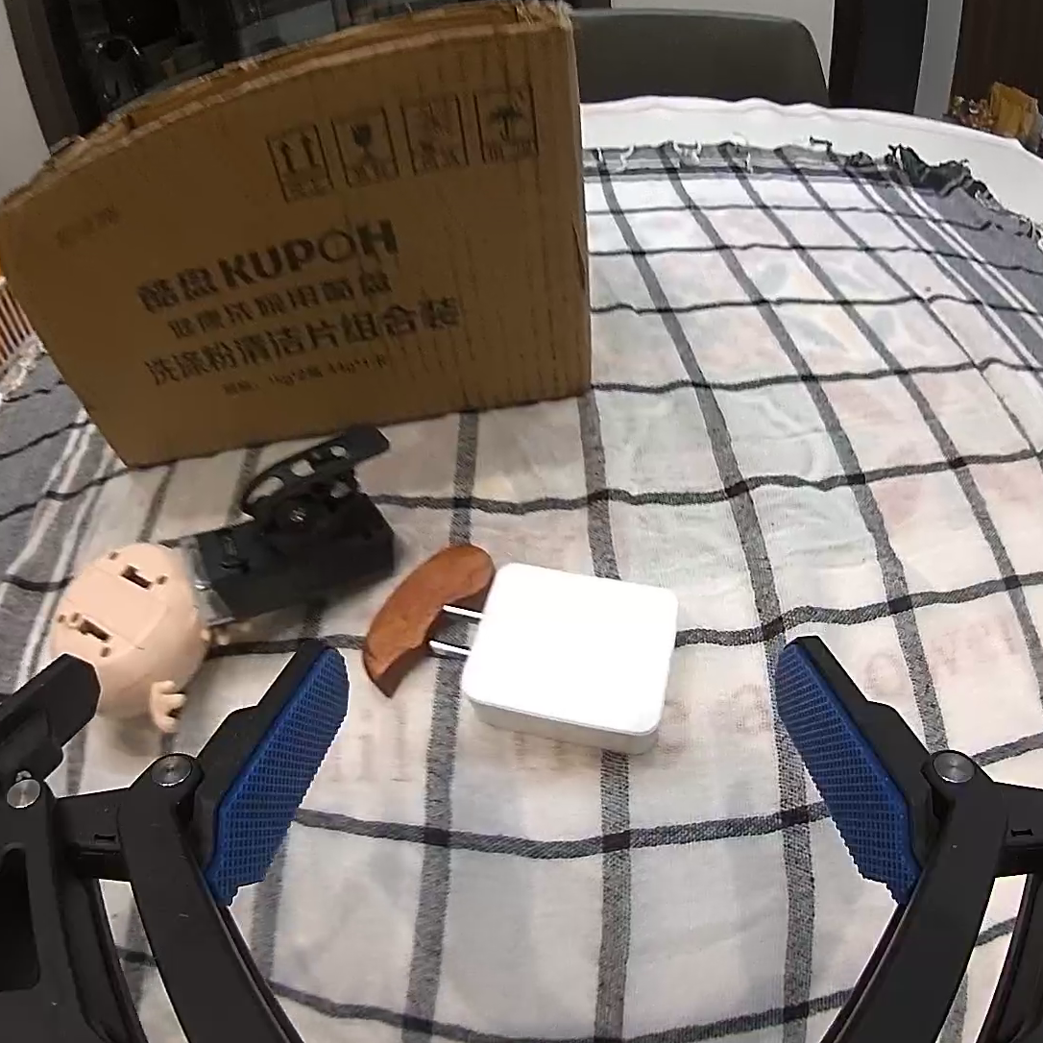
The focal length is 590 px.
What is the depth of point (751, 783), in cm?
14.5
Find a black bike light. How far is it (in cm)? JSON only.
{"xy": [306, 544], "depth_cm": 17.0}
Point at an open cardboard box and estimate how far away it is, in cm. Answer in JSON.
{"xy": [302, 265], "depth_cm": 17.9}
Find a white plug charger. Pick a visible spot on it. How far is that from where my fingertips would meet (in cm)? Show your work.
Where the fingertips would meet: at (563, 646), depth ≈ 12.9 cm
White plug charger: at (575, 656), depth ≈ 15.3 cm
Ahead = object depth − fingertip depth = 15.3 − 12.9 = 2.4 cm
Right of the fingertips ≈ 0.3 cm
Down from the fingertips ≈ 0.9 cm
Distance = √(ahead² + right² + down²) = √(2.4² + 0.3² + 0.9²) = 2.6 cm
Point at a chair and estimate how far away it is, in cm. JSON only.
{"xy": [700, 59], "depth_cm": 57.5}
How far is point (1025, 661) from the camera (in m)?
0.153
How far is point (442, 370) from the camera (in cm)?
22.4
